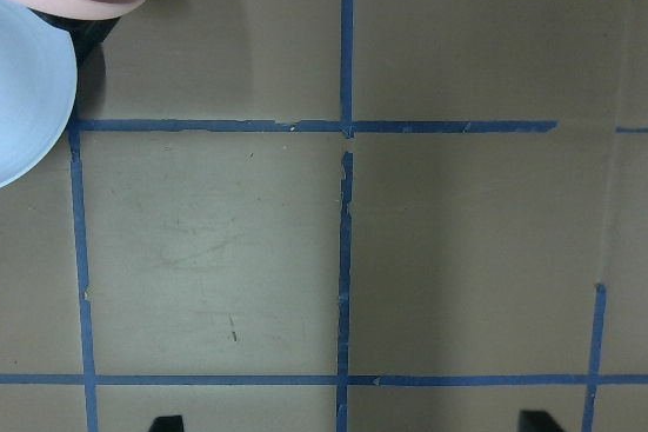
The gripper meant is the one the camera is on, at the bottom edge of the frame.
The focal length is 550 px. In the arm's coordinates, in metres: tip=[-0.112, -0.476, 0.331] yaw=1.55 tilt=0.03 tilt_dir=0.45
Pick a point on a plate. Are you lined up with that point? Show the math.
Plate: at (1, 68)
Going straight down, the gripper lands at: (315, 241)
Error right in the image ≈ -0.257 m
Error up in the image ≈ 0.155 m
Image right, in the arm's axes = (cos(yaw), sin(yaw)) = (cos(1.55), sin(1.55)) = (0.021, 1.000)
Image up, in the arm's axes = (-sin(yaw), cos(yaw)) = (-1.000, 0.021)
Move = error right * image right + error up * image up = -0.257 * (0.021, 1.000) + 0.155 * (-1.000, 0.021) = (-0.160, -0.254) m
Goal = tip + move = (-0.112, -0.476) + (-0.160, -0.254) = (-0.272, -0.730) m
Distance to move = sqrt((-0.160)^2 + (-0.254)^2) = 0.300 m
Lined up (within 0.02 m)? 0.300 >= 0.02, so no
